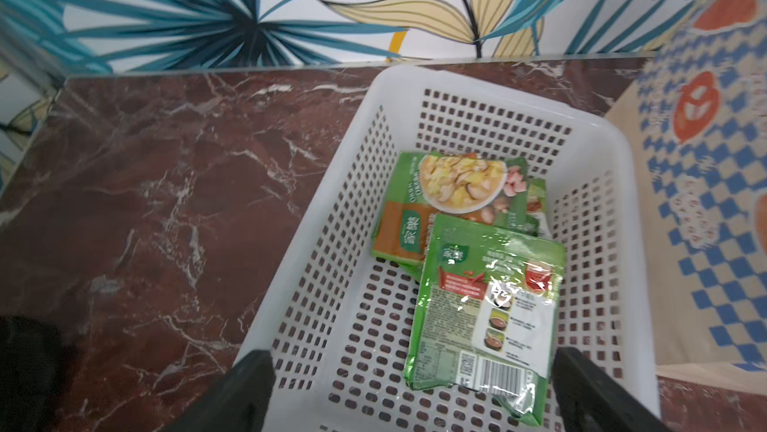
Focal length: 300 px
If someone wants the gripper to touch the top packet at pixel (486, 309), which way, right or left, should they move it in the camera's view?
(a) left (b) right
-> b
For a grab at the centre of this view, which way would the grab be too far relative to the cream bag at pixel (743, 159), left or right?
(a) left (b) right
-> a
